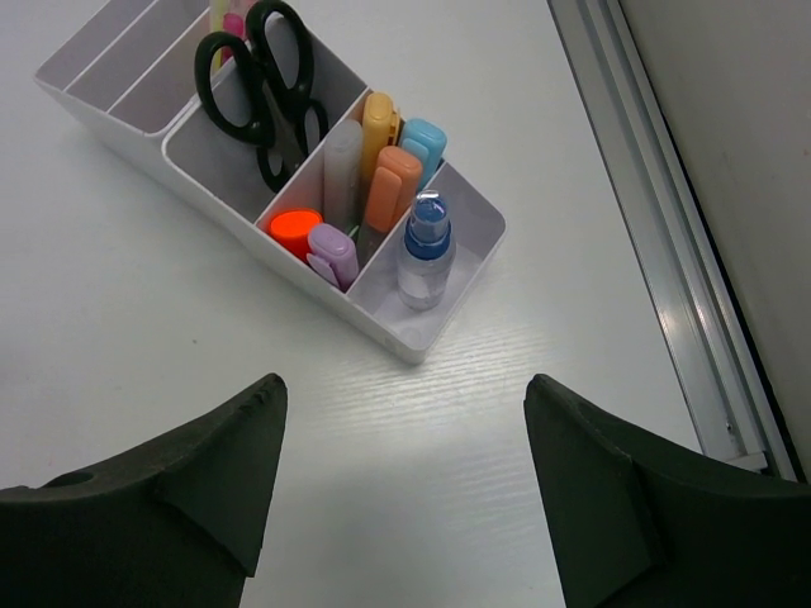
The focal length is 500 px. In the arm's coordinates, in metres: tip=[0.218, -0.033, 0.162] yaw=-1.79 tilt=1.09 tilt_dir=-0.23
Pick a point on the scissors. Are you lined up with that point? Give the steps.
Scissors: at (280, 110)
Where the gripper would land if it went straight down: (405, 413)
Gap right in the picture ≈ -0.062 m
Gap up in the picture ≈ 0.145 m
Picture right, in the arm's axes = (cos(yaw), sin(yaw)) = (cos(-1.79), sin(-1.79)) = (-0.217, -0.976)
Picture up, in the arm's axes = (-sin(yaw), cos(yaw)) = (0.976, -0.217)
Move = gap right * picture right + gap up * picture up = -0.062 * (-0.217, -0.976) + 0.145 * (0.976, -0.217) = (0.155, 0.029) m
Goal = tip + move = (0.218, -0.033) + (0.155, 0.029) = (0.373, -0.004) m
Length of the move = sqrt(0.155^2 + 0.029^2) = 0.158 m
Lined up (within 0.02 m)? 0.158 >= 0.02, so no
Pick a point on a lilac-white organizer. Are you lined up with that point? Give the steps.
Lilac-white organizer: at (122, 75)
Where the gripper would land if it went straight down: (405, 413)
Gap right in the picture ≈ -0.161 m
Gap up in the picture ≈ 0.188 m
Picture right, in the arm's axes = (cos(yaw), sin(yaw)) = (cos(-1.79), sin(-1.79)) = (-0.217, -0.976)
Picture up, in the arm's axes = (-sin(yaw), cos(yaw)) = (0.976, -0.217)
Move = gap right * picture right + gap up * picture up = -0.161 * (-0.217, -0.976) + 0.188 * (0.976, -0.217) = (0.218, 0.116) m
Goal = tip + move = (0.218, -0.033) + (0.218, 0.116) = (0.436, 0.083) m
Length of the move = sqrt(0.218^2 + 0.116^2) = 0.247 m
Lined up (within 0.02 m)? 0.247 >= 0.02, so no
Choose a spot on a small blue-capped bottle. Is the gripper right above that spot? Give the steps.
Small blue-capped bottle: at (426, 253)
Where the gripper would land if it went straight down: (405, 413)
Gap right in the picture ≈ 0.011 m
Gap up in the picture ≈ 0.071 m
Picture right, in the arm's axes = (cos(yaw), sin(yaw)) = (cos(-1.79), sin(-1.79)) = (-0.217, -0.976)
Picture up, in the arm's axes = (-sin(yaw), cos(yaw)) = (0.976, -0.217)
Move = gap right * picture right + gap up * picture up = 0.011 * (-0.217, -0.976) + 0.071 * (0.976, -0.217) = (0.067, -0.026) m
Goal = tip + move = (0.218, -0.033) + (0.067, -0.026) = (0.285, -0.059) m
Length of the move = sqrt(0.067^2 + (-0.026)^2) = 0.072 m
Lined up (within 0.02 m)? 0.072 >= 0.02, so no
